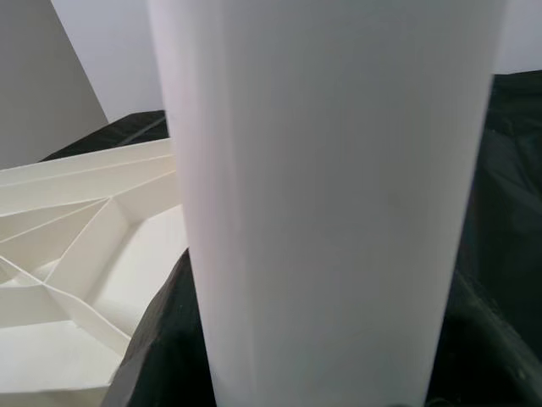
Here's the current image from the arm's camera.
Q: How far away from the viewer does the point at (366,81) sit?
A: around 4.2cm
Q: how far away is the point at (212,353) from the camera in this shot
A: around 5.8cm
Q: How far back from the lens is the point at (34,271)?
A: around 26.4cm
